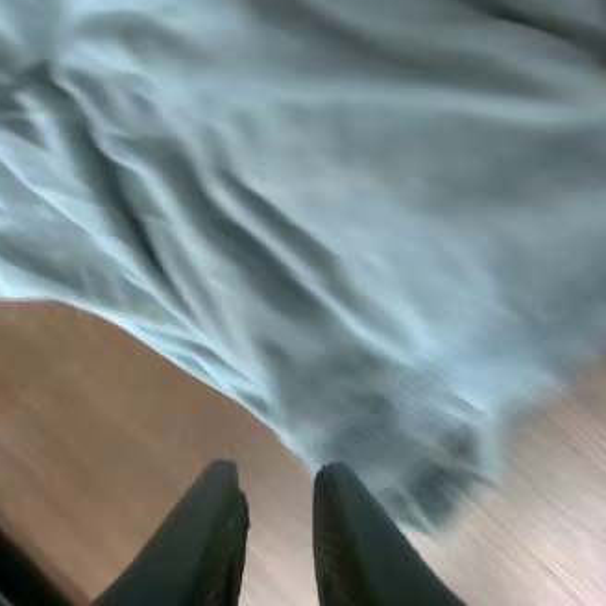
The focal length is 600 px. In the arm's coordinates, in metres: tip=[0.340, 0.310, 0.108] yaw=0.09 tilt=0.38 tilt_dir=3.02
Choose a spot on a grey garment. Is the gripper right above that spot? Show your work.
Grey garment: pixel (303, 150)
Spot straight below the gripper: (399, 280)
Error right in the picture ≈ -0.031 m
Error up in the picture ≈ 0.037 m
Picture right, in the arm's axes = (cos(yaw), sin(yaw)) = (cos(0.09), sin(0.09)) = (0.996, 0.090)
Picture up, in the arm's axes = (-sin(yaw), cos(yaw)) = (-0.090, 0.996)
Move = error right × picture right + error up × picture up = -0.031 × (0.996, 0.090) + 0.037 × (-0.090, 0.996) = (-0.034, 0.034) m
New position = tip + move = (0.340, 0.310) + (-0.034, 0.034) = (0.306, 0.344) m
Distance to move = √((-0.034)² + 0.034²) = 0.048 m
Lined up (within 0.02 m)? 0.048 ≥ 0.02, so no
